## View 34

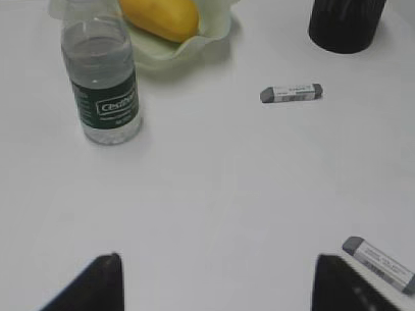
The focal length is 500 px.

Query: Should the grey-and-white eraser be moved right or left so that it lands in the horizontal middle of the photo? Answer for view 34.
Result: left
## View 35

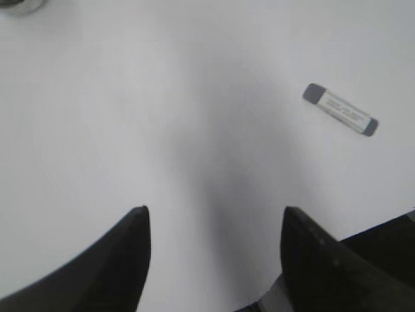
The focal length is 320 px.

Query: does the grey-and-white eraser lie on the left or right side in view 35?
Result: right
